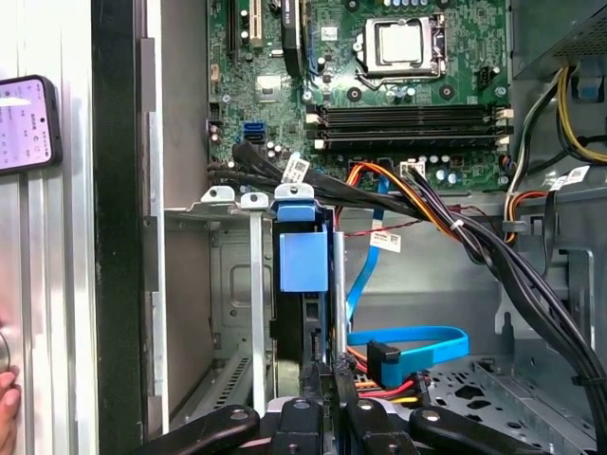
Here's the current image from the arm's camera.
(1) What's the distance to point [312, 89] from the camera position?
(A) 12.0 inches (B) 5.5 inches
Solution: (A)
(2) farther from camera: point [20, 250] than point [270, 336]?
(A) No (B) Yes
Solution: (B)
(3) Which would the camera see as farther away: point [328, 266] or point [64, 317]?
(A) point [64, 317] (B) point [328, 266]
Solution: (A)
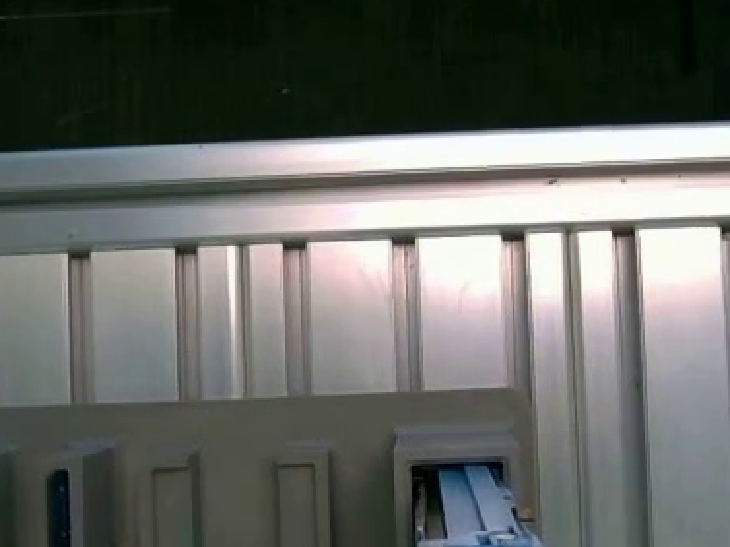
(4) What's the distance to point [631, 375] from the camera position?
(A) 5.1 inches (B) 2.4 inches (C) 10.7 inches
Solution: (C)
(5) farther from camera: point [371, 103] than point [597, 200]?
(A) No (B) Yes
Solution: (B)
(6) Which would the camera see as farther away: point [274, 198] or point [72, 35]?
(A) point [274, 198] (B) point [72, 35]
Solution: (B)
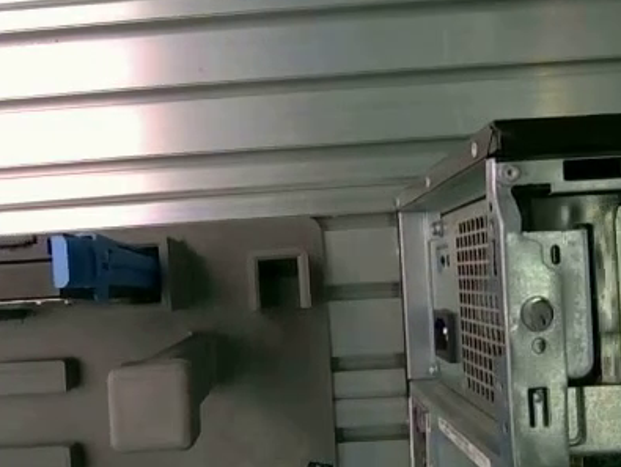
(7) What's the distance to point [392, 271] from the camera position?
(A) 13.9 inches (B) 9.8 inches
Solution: (A)
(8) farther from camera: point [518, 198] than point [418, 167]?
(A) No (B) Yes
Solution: (A)
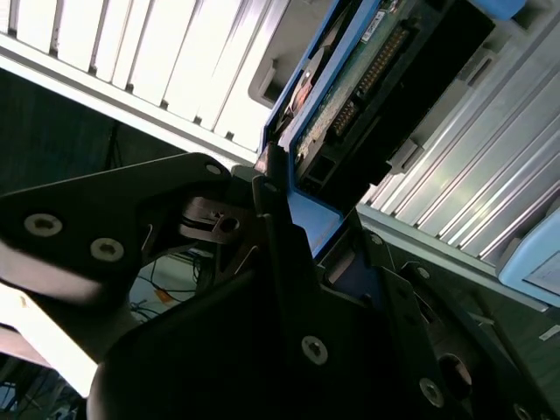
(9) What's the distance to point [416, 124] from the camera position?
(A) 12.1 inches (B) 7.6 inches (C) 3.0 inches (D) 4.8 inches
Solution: (D)
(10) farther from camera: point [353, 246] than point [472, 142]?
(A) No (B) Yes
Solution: (A)
